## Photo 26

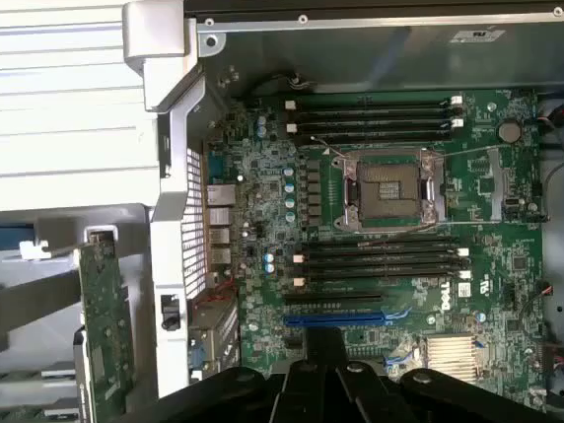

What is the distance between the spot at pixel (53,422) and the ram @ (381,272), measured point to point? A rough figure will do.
33 centimetres
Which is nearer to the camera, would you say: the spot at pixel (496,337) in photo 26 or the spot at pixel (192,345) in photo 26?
the spot at pixel (192,345) in photo 26
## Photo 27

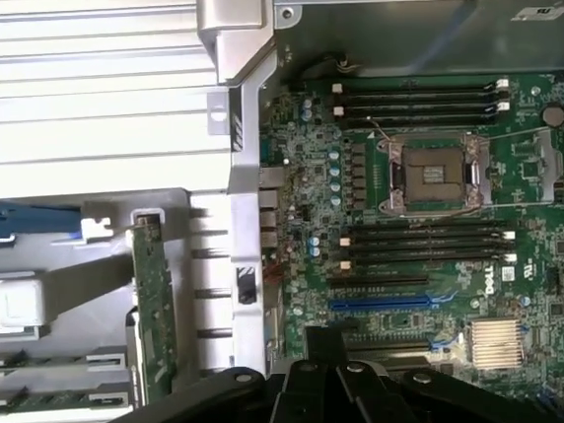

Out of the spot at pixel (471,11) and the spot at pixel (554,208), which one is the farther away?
the spot at pixel (554,208)
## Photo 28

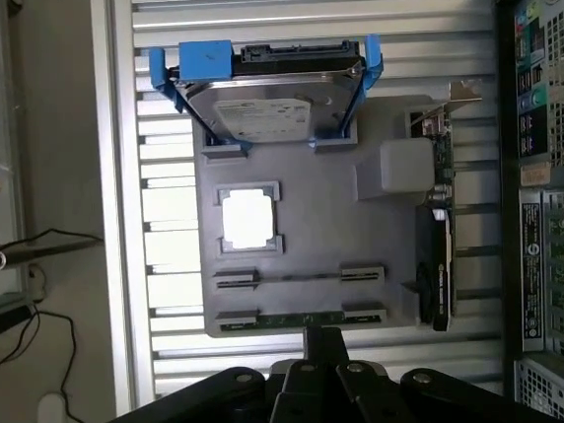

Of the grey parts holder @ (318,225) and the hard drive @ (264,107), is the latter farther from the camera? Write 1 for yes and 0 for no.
0
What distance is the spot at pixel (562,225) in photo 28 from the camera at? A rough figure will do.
30 centimetres
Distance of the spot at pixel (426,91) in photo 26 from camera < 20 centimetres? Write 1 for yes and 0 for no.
0
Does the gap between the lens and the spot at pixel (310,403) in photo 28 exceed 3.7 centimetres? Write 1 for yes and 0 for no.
1
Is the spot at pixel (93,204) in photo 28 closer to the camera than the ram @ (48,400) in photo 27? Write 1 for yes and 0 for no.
0
